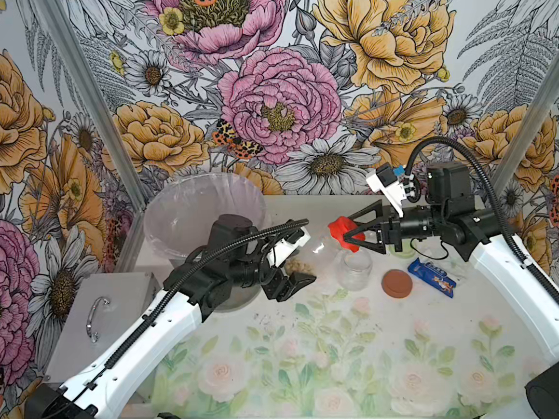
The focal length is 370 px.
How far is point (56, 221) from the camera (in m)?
0.849
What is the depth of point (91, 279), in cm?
84.9
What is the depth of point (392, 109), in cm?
102.7
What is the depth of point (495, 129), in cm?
108.5
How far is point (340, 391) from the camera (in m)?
0.843
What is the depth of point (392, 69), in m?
0.939
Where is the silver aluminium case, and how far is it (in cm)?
(100, 303), 77.7 cm
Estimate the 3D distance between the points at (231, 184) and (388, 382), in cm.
59.9
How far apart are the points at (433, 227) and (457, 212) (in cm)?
5.2
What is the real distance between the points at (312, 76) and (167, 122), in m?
0.435
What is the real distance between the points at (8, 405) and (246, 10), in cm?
95.4
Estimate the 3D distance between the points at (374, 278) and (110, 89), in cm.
87.7
